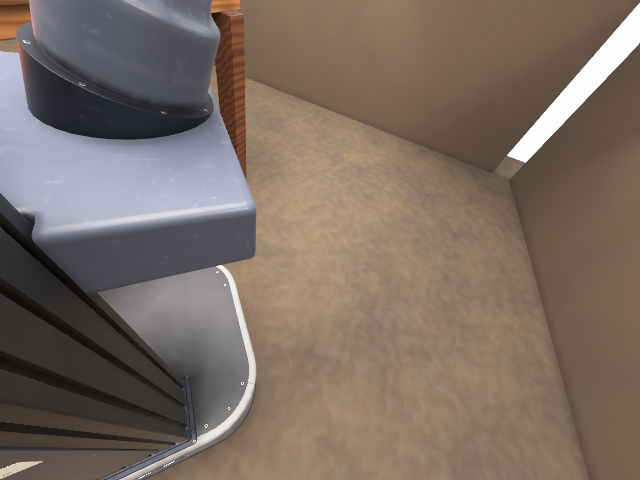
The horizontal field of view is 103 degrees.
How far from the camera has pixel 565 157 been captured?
62.30 inches

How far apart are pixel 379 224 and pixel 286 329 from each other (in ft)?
2.587

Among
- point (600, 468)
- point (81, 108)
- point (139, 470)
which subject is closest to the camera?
point (81, 108)

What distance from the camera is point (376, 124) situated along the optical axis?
7.171 feet

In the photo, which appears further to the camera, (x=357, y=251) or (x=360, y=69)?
(x=360, y=69)

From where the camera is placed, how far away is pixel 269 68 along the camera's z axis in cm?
218.7

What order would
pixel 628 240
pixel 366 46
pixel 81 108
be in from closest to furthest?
pixel 81 108 < pixel 628 240 < pixel 366 46

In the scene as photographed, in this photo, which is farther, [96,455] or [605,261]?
[605,261]

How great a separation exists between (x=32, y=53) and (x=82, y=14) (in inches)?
2.42

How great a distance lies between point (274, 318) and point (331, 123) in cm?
171.5

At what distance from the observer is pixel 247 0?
6.273 ft

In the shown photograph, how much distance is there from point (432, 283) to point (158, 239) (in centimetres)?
125.4

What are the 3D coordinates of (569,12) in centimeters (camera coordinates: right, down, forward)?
(139.8, -127.5, 141.5)

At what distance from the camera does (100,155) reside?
0.716 feet

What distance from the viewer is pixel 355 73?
1984mm

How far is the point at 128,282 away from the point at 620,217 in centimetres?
172.8

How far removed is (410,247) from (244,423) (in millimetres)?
1065

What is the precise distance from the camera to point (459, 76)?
1772 millimetres

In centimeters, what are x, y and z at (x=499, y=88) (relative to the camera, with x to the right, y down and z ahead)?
(123.6, -104.4, 173.9)

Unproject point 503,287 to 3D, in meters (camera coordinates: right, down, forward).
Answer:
(0.957, 0.248, 1.317)

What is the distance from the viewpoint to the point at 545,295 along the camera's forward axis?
4.267 feet

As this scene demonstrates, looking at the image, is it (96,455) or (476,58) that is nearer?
(96,455)

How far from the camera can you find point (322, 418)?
79.4 centimetres
